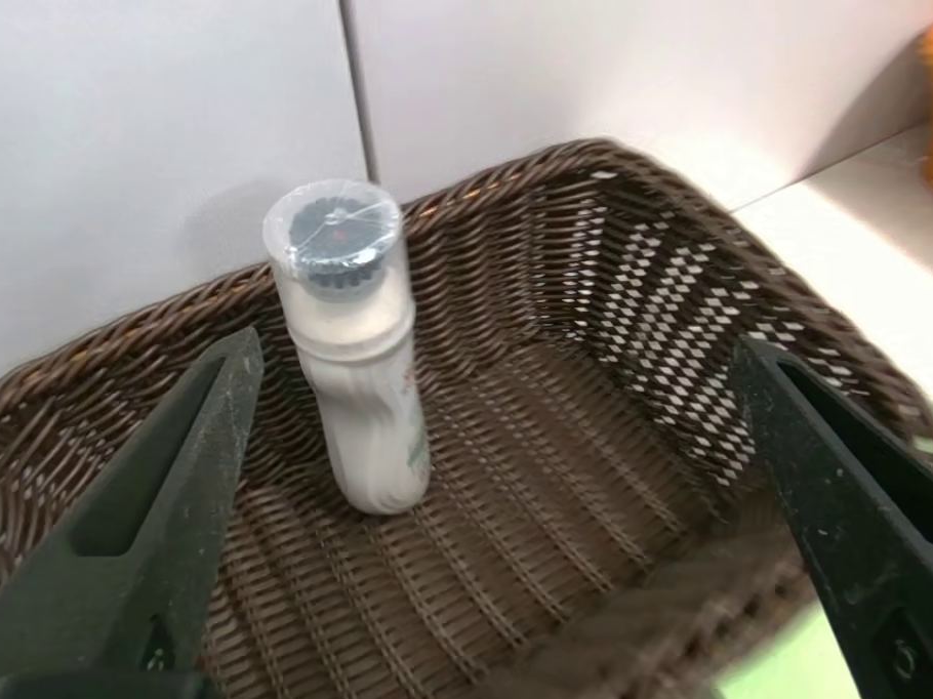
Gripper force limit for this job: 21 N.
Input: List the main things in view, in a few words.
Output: Bottle, woven basket, gripper fingers, pale wall
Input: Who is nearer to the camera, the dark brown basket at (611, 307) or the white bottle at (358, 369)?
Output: The white bottle.
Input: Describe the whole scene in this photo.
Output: A dark brown woven basket sits against a pale wall, with a white bottle standing inside it. The bottle has a dark cap covered by a clear plastic overcap. Two dark gripper fingers reach in from the left and right edges of the picture.
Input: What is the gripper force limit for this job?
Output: The gripper force limit is 21 N.
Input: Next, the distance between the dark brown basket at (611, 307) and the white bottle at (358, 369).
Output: Around 15.8 centimetres.
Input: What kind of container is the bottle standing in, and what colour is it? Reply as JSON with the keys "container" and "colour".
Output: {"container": "woven basket", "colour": "dark brown"}
